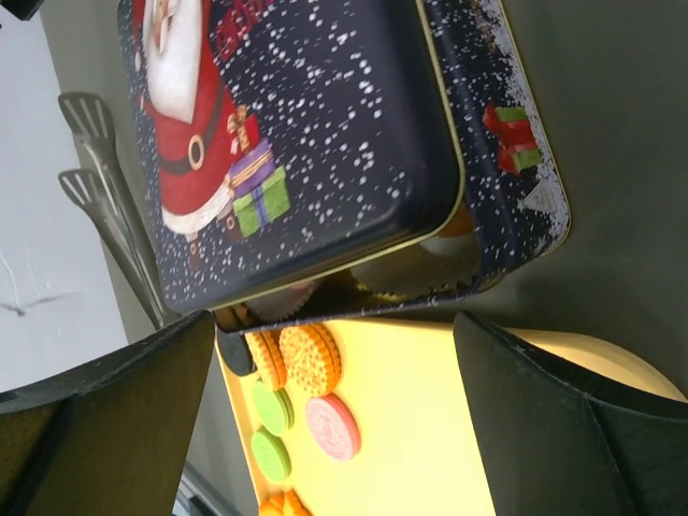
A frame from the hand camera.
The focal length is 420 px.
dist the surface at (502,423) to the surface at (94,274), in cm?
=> 69.8 cm
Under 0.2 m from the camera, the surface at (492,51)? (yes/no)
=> Yes
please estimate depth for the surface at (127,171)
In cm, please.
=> 43.5 cm
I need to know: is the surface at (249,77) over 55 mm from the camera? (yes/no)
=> Yes
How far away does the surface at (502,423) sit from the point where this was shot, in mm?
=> 105 mm
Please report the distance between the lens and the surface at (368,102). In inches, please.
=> 3.8 in
